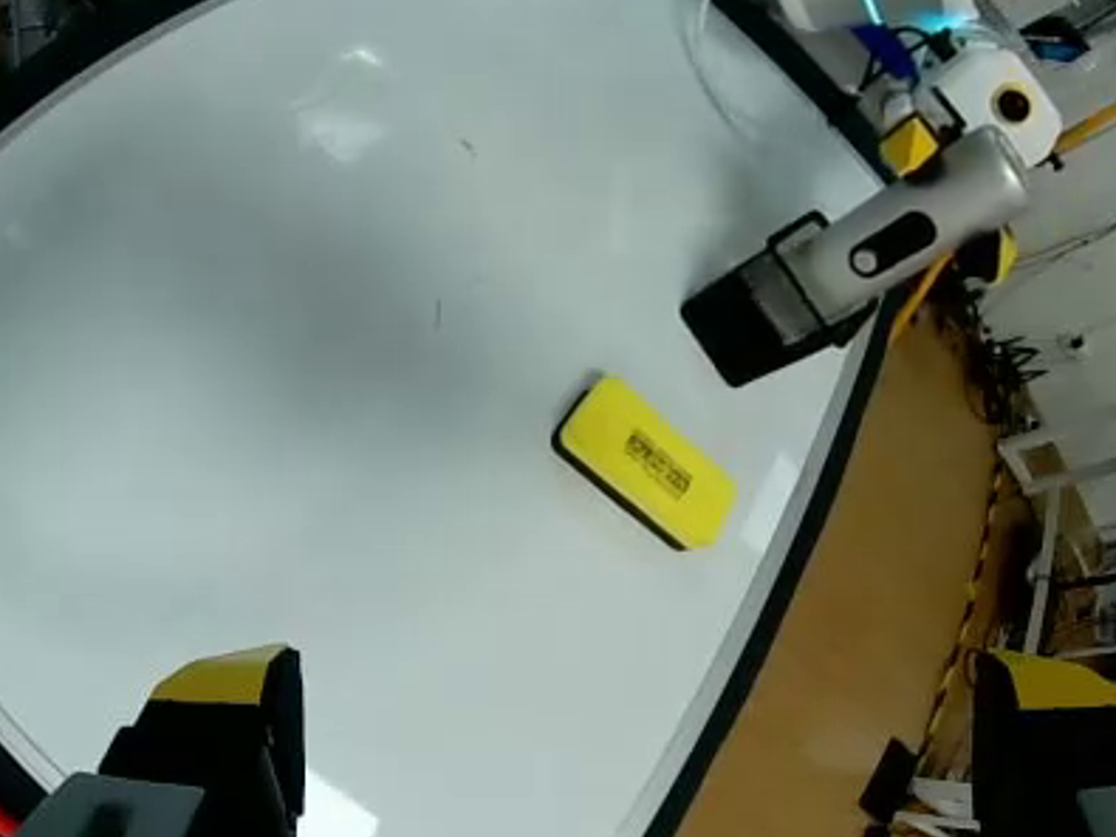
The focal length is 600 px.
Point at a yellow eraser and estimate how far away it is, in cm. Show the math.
Pixel: (614, 439)
Edge pixels: (576, 403), (719, 533)
Apparent size = √((719 - 576)² + (533 - 403)²) = 193 px
Real size ≈ 11.3 cm
Distance from the camera = focal length × real size / apparent size = 600 × 11.3 / 193 = 35.1 cm
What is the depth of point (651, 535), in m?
0.35
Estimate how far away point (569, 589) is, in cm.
31.2
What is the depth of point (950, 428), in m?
2.05
